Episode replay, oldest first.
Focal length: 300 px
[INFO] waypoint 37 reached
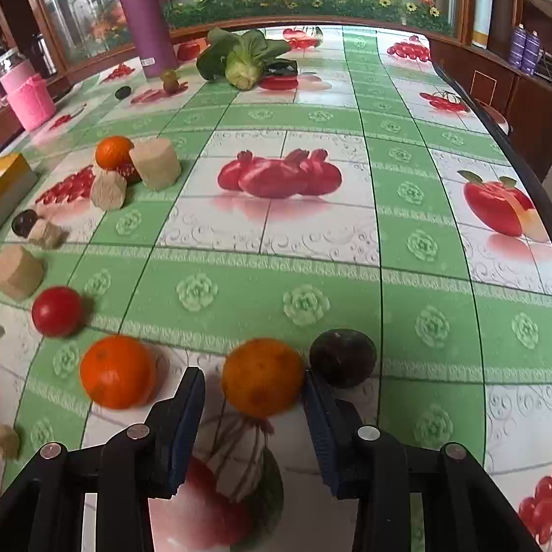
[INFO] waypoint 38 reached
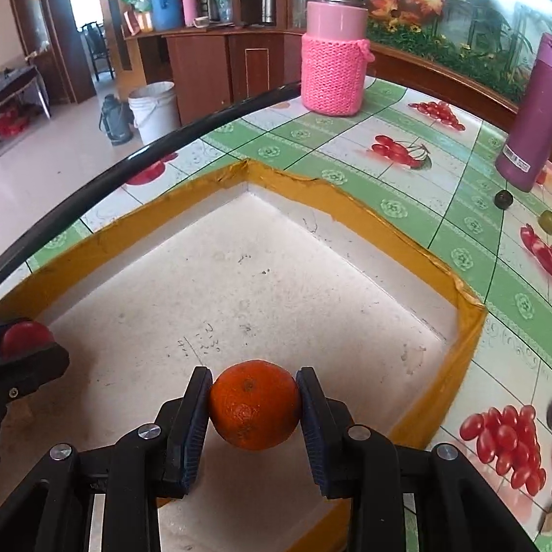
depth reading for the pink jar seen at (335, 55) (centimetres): 23.2
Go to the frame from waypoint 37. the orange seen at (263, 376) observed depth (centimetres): 10.3
